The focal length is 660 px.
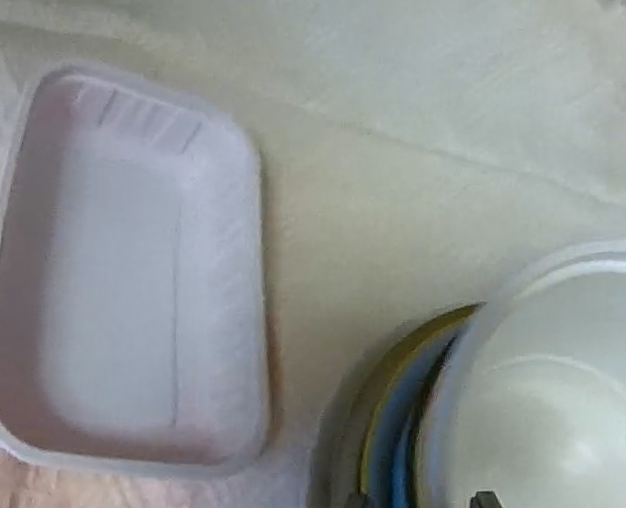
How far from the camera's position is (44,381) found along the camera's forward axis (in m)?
0.24

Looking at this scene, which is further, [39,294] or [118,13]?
[118,13]

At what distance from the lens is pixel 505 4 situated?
39.4cm

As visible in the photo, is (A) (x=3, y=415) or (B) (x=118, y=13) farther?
(B) (x=118, y=13)

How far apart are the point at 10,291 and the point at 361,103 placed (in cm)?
23.2

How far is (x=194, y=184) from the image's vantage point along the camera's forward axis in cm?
31.4

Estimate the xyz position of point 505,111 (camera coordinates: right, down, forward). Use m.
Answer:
(0.119, -0.093, 0.401)

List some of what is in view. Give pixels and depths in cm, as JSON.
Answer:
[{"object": "pale pink rectangular tray", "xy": [126, 289], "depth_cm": 28.4}]

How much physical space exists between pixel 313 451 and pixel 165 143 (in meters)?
0.16

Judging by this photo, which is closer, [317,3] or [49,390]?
[49,390]

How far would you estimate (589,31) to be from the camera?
0.41m

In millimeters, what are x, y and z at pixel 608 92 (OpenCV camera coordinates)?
(203, -121, 423)

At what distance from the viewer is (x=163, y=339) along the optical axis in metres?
0.28

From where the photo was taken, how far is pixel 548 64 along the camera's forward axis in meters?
0.41

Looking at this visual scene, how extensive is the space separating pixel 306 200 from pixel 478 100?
0.14 meters

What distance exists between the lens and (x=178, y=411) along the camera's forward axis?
26.4 cm

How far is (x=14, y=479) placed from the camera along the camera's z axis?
0.23 meters

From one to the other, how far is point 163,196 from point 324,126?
0.11 metres
